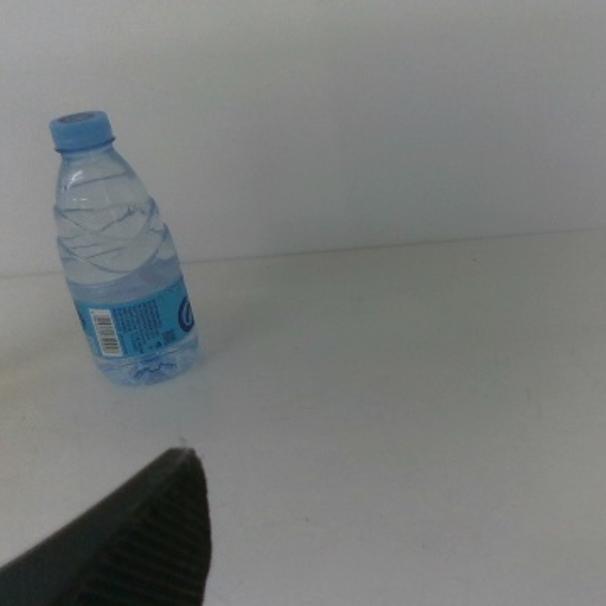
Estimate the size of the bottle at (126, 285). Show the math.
Real size ≈ 16.5 cm
Edges: (82, 113), (151, 382)
Apparent size = √((151 − 82)² + (382 − 113)²) = 278 px
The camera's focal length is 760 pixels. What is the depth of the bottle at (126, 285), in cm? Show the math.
Distance from the camera = focal length × real size / apparent size = 760 × 16.5 / 278 = 45.1 cm
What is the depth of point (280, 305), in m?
0.57
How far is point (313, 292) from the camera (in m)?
0.58
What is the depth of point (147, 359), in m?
0.47
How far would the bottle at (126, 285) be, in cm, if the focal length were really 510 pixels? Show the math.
Distance from the camera = focal length × real size / apparent size = 510 × 16.5 / 278 = 30.3 cm
